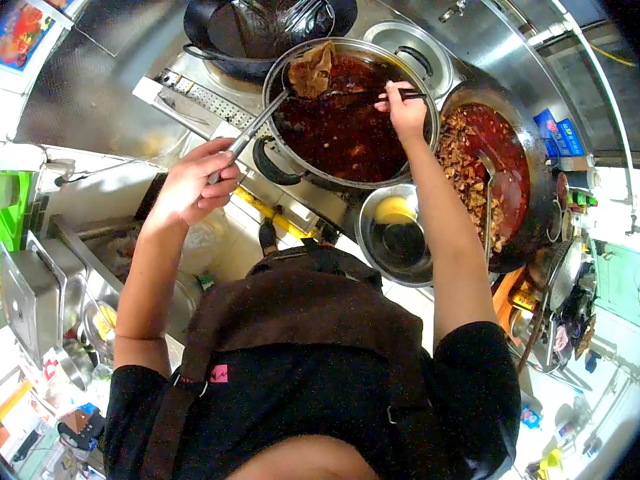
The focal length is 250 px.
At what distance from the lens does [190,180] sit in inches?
9.31

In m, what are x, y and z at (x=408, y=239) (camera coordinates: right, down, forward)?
(0.235, -0.001, 0.618)

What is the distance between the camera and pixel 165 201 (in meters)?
0.232

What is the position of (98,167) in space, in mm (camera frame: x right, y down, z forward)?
(-806, -275, 593)

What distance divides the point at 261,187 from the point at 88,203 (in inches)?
35.94

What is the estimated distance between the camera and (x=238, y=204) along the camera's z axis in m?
1.298

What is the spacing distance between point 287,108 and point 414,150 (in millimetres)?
281

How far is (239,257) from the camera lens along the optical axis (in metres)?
1.176

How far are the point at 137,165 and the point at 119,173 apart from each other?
128mm

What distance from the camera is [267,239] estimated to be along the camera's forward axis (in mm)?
1305

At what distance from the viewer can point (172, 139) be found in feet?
3.453

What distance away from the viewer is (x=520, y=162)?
540 mm

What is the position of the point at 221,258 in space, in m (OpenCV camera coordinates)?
(-0.458, 0.088, 1.075)

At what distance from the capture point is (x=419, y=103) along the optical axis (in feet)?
1.167

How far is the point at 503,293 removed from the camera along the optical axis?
2.182 feet
